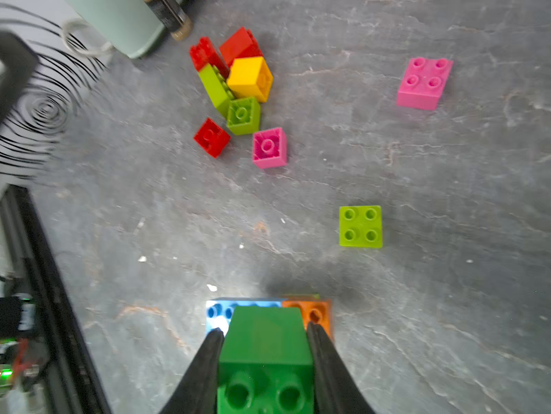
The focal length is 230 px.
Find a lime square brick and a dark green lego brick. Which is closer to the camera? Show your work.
Lime square brick: pixel (360, 226), depth ≈ 18.9 cm
Dark green lego brick: pixel (267, 344), depth ≈ 8.3 cm
Comparison: 8.3 < 18.9
Closer: dark green lego brick
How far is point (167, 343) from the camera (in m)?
0.262
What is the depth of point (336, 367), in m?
0.068
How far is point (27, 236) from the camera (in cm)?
42.6
